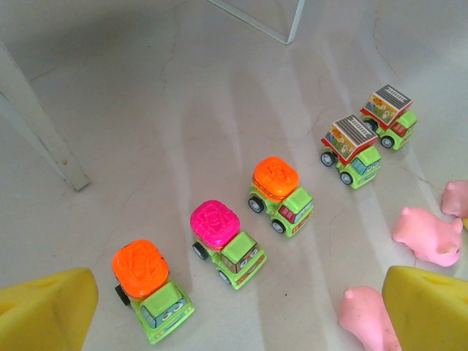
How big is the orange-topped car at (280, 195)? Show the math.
Physical span: about 5.1 cm
Edge pixels: (254, 172), (306, 219)
Apparent span = sqrt((306 - 254)^2 + (219 - 172)^2) = 70 px
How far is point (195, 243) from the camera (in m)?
0.188
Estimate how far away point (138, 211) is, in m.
0.207
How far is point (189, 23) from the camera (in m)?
0.350
